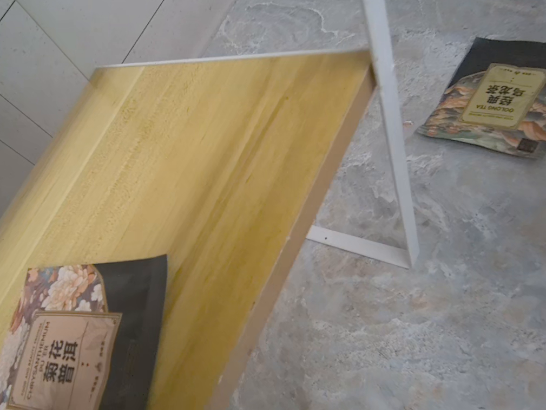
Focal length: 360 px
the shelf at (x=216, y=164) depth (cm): 14
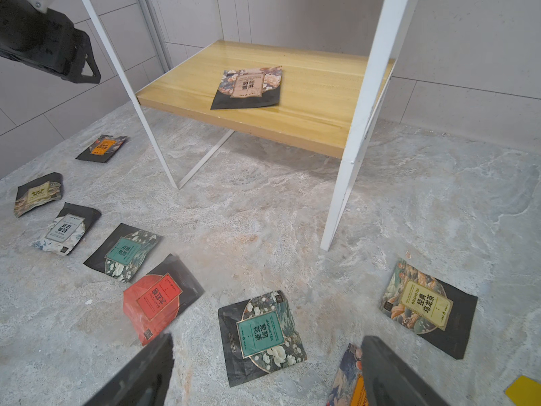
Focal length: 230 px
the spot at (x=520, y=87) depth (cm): 40
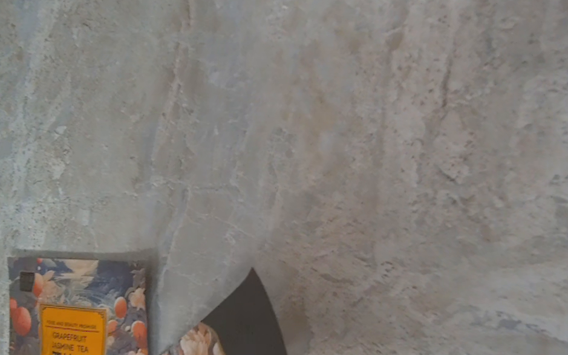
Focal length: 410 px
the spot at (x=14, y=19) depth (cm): 20
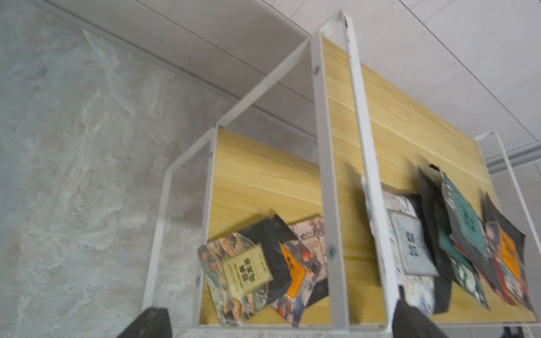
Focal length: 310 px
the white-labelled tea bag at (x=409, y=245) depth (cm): 19
